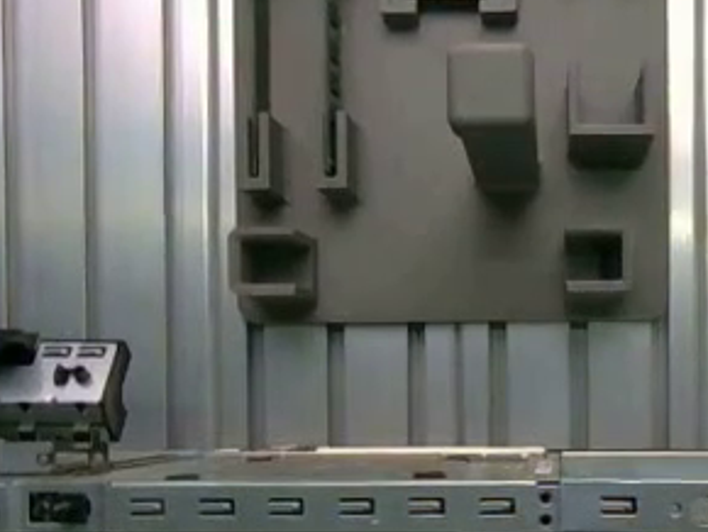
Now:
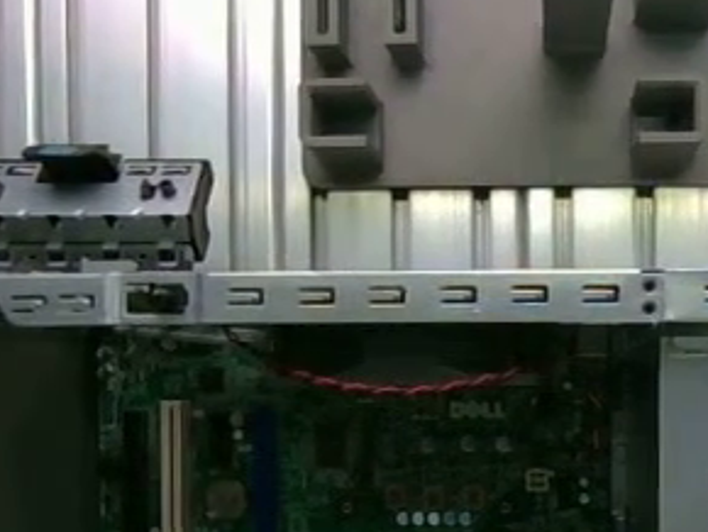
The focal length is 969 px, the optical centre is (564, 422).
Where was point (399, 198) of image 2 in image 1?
[334, 333]
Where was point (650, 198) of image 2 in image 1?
[585, 332]
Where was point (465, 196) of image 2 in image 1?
[400, 331]
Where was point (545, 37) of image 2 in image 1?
[477, 179]
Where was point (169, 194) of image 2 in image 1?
[83, 379]
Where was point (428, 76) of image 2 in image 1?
[362, 213]
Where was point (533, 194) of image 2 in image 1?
[468, 328]
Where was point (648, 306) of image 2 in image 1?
[544, 517]
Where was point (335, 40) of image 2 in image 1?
[267, 184]
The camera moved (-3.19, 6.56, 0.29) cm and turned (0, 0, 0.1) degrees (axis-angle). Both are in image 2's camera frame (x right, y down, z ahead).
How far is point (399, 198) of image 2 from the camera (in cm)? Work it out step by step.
In image 1: (334, 333)
Lens distortion: small
With the camera's turn undone = (334, 333) rotated by (0, 0, -0.1) degrees = (334, 333)
Disparity in y = 333 - 198 = 135 px
Pixels from centre = 333 - 422 = -89 px
Depth = (focal length * move down - pixels from centre * move ahead) / disparity = (969 * 6.56 - (-89) * 0.29) / 135 = (6356.64 - (-25.81)) / 135 = 6382.45 / 135 = 47.3 cm
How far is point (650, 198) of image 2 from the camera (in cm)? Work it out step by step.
In image 1: (585, 332)
Lens distortion: small
With the camera's turn undone = (585, 332) rotated by (0, 0, -0.1) degrees = (585, 332)
Disparity in y = 332 - 198 = 134 px
Pixels from centre = 332 - 422 = -90 px
Depth = (focal length * move down - pixels from centre * move ahead) / disparity = (969 * 6.56 - (-90) * 0.29) / 134 = (6356.64 - (-26.1)) / 134 = 6382.74 / 134 = 47.6 cm
